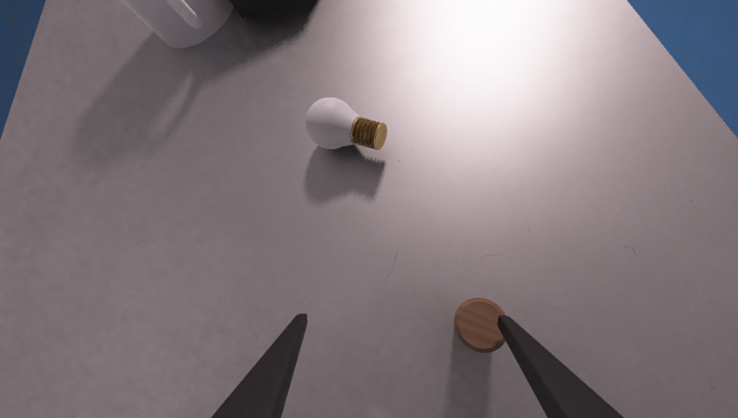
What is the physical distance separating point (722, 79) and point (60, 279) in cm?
159.7

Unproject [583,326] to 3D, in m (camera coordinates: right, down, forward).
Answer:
(0.099, 0.054, 0.142)

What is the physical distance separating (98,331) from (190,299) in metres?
0.074

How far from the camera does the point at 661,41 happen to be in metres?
1.057

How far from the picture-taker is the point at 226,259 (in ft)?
0.671

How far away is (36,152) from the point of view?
0.993ft

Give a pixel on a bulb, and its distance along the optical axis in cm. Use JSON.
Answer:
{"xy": [342, 126], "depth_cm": 18.4}

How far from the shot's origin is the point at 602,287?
14.5 cm

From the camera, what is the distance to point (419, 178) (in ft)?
0.617

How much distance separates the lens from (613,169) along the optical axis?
0.161 m

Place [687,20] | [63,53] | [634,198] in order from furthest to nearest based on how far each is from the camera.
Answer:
[687,20]
[63,53]
[634,198]

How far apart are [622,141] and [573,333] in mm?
104

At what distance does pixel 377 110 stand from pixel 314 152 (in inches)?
2.07

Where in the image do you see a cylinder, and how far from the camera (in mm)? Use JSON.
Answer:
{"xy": [479, 325], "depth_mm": 107}

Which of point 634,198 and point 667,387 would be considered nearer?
point 667,387

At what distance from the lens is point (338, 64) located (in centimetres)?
23.7

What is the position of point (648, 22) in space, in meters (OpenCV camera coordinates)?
(0.991, -0.661, 1.092)

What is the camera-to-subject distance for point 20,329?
0.231 metres

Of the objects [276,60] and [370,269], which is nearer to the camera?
[370,269]
